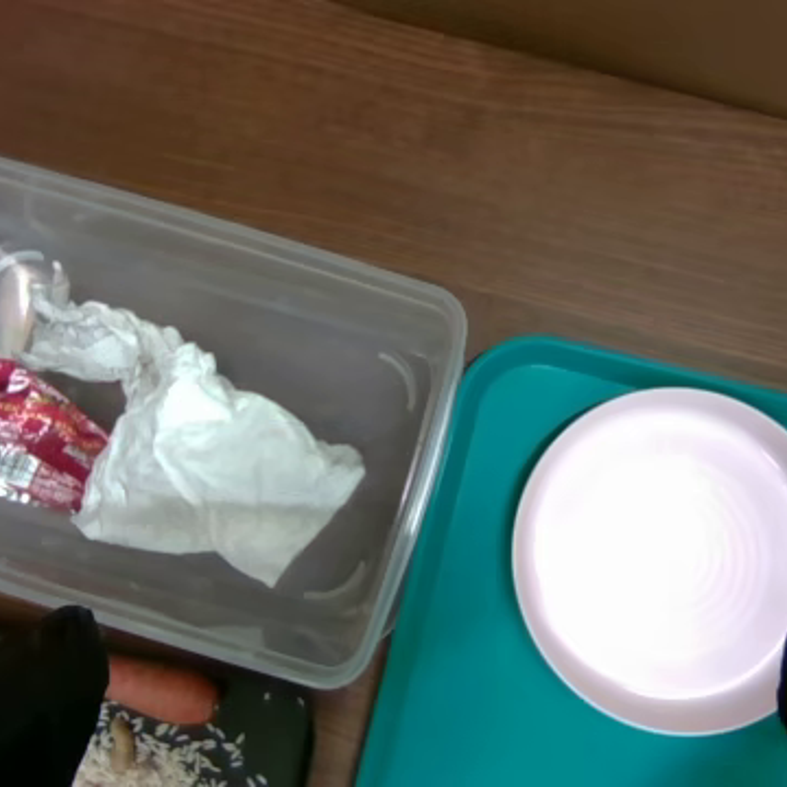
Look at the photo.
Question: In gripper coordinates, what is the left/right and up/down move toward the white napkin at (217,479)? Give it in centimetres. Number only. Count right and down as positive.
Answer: (-12.1, 13.4)

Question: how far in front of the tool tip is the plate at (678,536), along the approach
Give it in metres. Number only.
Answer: 0.259

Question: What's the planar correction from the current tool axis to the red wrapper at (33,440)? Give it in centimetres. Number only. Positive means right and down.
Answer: (-22.2, 11.7)

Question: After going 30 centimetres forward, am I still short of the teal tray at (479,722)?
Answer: No

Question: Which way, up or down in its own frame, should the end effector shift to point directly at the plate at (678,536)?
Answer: down

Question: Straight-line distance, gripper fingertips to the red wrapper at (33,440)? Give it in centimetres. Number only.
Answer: 36.1

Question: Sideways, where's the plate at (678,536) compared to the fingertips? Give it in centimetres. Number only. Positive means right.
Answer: 13.3

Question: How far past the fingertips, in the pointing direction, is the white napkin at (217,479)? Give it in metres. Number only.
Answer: 0.247

